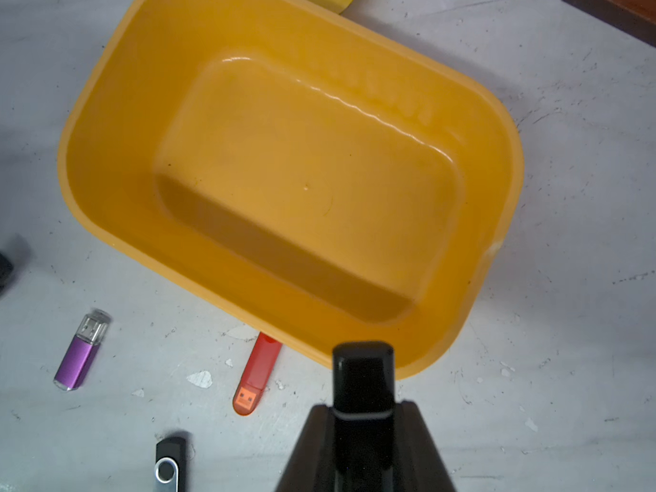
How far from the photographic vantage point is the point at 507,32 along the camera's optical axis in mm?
233

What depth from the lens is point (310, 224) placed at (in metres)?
0.24

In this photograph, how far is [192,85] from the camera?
259 millimetres

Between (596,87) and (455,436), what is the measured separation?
26.2 cm

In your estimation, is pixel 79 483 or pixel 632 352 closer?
pixel 632 352

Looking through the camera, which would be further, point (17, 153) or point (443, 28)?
point (17, 153)

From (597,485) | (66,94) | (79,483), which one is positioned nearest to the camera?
(597,485)

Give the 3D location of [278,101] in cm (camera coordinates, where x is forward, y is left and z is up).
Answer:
(25.0, 3.7, 10.4)

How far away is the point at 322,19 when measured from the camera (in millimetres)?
185

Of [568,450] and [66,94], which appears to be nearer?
[568,450]

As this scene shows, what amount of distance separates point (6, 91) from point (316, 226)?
278mm

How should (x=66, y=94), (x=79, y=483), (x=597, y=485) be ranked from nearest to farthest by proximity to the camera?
(x=597, y=485), (x=79, y=483), (x=66, y=94)

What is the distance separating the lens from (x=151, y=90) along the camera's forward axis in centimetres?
23.3

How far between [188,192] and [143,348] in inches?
4.41

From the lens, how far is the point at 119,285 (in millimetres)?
260

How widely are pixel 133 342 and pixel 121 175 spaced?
11.3 cm

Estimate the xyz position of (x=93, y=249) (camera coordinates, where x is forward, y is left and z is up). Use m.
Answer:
(0.266, 0.177, -0.002)

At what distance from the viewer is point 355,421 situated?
0.08 meters

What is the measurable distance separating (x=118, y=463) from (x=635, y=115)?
1.460 ft

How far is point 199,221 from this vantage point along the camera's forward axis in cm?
25.0

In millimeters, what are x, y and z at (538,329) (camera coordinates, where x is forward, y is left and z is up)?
(214, -149, -55)

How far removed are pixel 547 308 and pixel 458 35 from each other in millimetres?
204

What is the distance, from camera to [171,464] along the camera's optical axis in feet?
0.76
